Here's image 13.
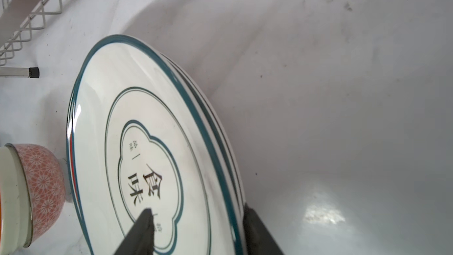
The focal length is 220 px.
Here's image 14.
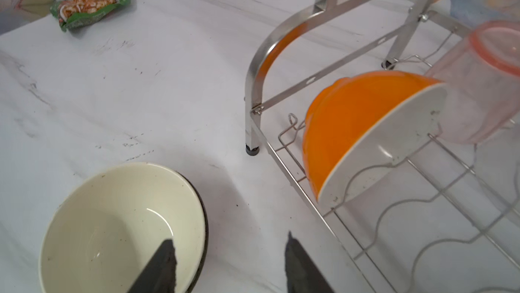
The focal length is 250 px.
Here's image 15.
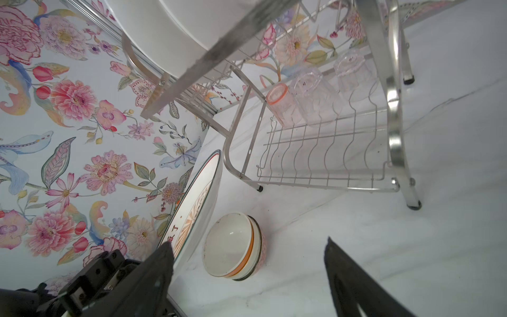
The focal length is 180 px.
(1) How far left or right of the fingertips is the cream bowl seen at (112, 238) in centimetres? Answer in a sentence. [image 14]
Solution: The left/right displacement of the cream bowl seen at (112, 238) relative to the tool tip is 10.5 cm to the left.
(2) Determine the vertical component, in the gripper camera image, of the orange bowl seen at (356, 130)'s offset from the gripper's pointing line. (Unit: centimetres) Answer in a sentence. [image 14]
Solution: In the end effector frame, the vertical misalignment between the approach axis and the orange bowl seen at (356, 130) is 0.9 cm up.
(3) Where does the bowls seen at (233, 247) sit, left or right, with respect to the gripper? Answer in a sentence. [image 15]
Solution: For alignment with the bowls seen at (233, 247), the direction of travel is left.
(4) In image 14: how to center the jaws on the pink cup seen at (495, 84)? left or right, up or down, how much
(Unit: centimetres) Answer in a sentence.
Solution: The lateral and vertical move bringing the gripper in line with the pink cup seen at (495, 84) is 20.5 cm to the right and 1.8 cm up.
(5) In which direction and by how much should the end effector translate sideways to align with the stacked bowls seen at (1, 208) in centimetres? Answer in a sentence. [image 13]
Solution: To line the gripper up with the stacked bowls seen at (1, 208), it needs to move 18.8 cm to the left.
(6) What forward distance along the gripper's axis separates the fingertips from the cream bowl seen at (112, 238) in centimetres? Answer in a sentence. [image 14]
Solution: The along-axis distance from the fingertips to the cream bowl seen at (112, 238) works out to 9.7 cm.
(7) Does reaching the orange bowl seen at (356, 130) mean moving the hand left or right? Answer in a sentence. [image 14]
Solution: The lateral correction needed for the orange bowl seen at (356, 130) is to the right.
